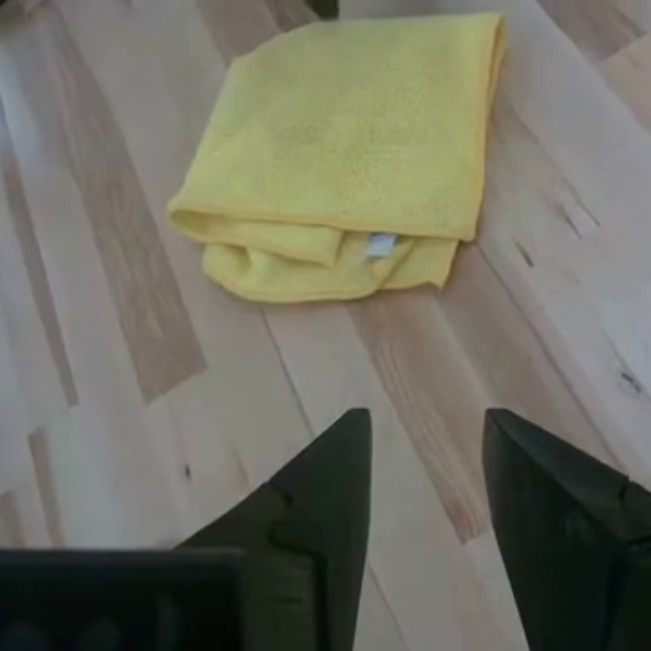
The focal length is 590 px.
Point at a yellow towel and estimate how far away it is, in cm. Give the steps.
Pixel: (339, 161)
Edge pixels: (190, 167), (483, 153)
Apparent size = √((483 - 190)² + (167 - 153)²) = 293 px
True size ≈ 16.6 cm
Distance from the camera = focal length × true size / apparent size = 590 × 16.6 / 293 = 33.4 cm
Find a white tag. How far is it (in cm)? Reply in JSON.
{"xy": [378, 250], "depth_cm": 30.6}
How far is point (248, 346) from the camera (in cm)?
33.1
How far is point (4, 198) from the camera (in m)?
0.434
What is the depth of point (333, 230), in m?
0.312
